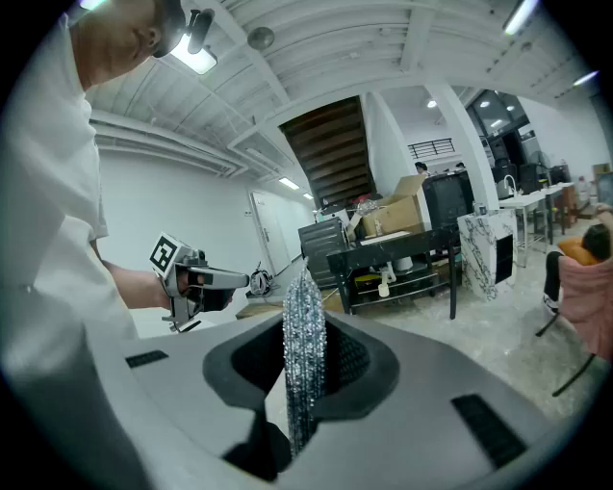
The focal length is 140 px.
Measured from the camera, point (290, 160) is 2.82 m away.
From the lens, point (414, 323) is about 1.11 m away.
In this image, the depth of point (242, 300) is roughly 2.23 m.
Point (440, 202) lies at roughly 1.38 m from the camera.
In the real scene, point (414, 323) and point (242, 300) are separated by 2.37 m, point to point.
The distance from the camera to point (262, 117) is 1.61 m.
Point (401, 156) has a depth from the camera of 1.43 m.
